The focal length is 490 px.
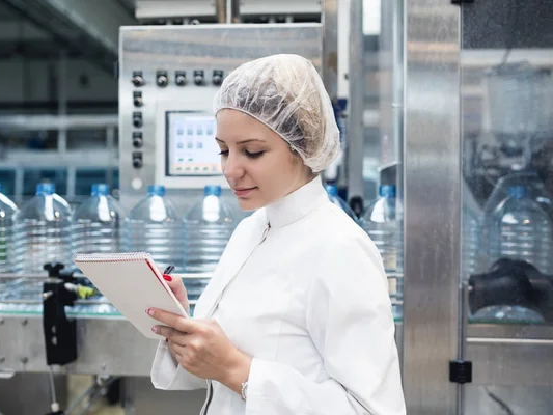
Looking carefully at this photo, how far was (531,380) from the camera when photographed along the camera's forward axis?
5.40 ft

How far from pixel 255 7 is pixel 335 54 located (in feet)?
1.45

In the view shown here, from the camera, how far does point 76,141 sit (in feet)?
24.1

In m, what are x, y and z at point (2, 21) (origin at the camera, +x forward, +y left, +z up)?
(6.25, 3.57, 2.43)

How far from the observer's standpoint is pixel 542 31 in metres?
1.70

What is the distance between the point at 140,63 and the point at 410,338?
64.8 inches

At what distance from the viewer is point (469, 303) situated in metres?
1.68

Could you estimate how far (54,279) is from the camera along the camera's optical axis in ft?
5.23

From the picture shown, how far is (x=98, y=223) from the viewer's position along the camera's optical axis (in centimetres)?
241

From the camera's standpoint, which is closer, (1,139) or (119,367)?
(119,367)

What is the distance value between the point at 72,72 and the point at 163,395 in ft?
20.5

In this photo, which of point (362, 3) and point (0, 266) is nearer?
point (0, 266)

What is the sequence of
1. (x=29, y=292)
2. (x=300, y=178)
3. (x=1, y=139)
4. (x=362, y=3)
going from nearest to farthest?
(x=300, y=178) < (x=29, y=292) < (x=362, y=3) < (x=1, y=139)

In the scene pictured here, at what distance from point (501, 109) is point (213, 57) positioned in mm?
1228

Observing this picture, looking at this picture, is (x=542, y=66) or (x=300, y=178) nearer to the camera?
(x=300, y=178)

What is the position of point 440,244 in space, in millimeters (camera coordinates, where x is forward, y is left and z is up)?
(1626, -545, -123)

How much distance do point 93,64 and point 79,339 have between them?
654 cm

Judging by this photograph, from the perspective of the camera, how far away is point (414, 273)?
1.62 m

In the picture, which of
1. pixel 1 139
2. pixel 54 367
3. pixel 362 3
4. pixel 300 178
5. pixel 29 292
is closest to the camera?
pixel 300 178

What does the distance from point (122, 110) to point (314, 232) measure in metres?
1.60

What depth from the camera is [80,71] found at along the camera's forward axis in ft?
23.6

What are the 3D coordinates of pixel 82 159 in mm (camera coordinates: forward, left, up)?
(6522, 2630, 654)

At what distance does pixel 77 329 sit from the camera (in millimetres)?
1636
